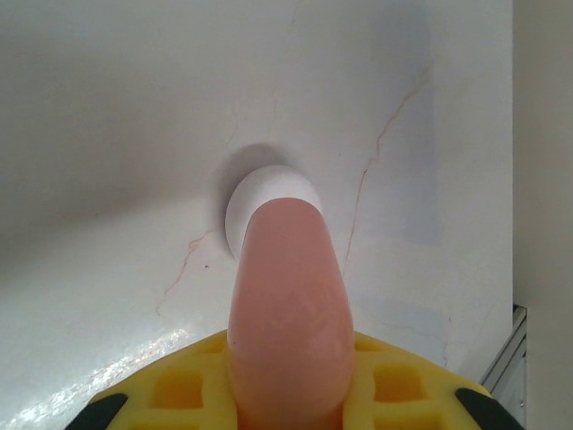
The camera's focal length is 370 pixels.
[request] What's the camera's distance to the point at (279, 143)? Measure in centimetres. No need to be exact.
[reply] 18 cm
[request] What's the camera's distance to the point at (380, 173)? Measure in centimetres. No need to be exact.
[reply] 24 cm
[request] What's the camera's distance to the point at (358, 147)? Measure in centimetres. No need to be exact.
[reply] 22 cm
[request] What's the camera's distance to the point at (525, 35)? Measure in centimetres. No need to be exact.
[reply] 43 cm
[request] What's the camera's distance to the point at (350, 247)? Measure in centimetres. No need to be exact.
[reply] 23 cm
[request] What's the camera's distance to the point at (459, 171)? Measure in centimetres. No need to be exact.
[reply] 33 cm
